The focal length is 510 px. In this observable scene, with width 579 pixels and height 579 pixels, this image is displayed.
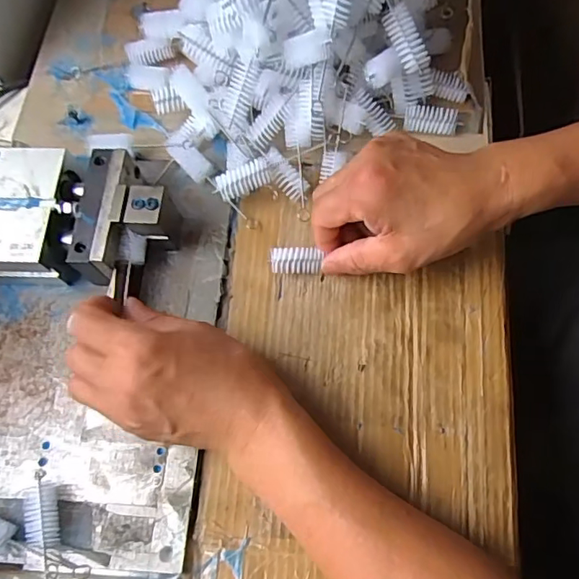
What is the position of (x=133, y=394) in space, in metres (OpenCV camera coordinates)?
(-0.088, 0.061, 0.293)

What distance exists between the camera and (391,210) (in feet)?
1.041

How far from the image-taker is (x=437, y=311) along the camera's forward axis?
368mm

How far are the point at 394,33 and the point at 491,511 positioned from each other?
34.0cm

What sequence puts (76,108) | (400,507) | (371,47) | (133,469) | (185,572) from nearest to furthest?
(400,507)
(185,572)
(133,469)
(371,47)
(76,108)

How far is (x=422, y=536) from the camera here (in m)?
0.259

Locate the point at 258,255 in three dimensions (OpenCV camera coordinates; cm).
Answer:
(-2.2, -2.4, 40.7)

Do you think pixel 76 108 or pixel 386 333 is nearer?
pixel 386 333

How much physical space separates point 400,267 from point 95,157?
9.52 inches

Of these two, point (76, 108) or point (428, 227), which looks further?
point (76, 108)

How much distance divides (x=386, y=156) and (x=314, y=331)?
0.131 m

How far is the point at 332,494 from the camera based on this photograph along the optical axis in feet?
0.885

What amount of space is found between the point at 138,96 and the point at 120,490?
338 millimetres

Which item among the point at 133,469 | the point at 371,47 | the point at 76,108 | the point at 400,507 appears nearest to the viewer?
the point at 400,507

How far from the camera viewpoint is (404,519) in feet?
0.874

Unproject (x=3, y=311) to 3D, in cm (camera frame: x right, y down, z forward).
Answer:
(-21.7, 2.0, 41.3)

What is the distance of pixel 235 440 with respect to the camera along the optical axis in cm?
30.3

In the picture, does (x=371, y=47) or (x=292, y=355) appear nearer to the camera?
(x=292, y=355)

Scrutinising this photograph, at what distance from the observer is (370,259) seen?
348 mm

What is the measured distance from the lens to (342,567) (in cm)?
25.9

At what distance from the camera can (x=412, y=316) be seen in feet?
1.210

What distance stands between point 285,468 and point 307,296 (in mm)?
142

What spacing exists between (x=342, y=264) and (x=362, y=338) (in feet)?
0.182
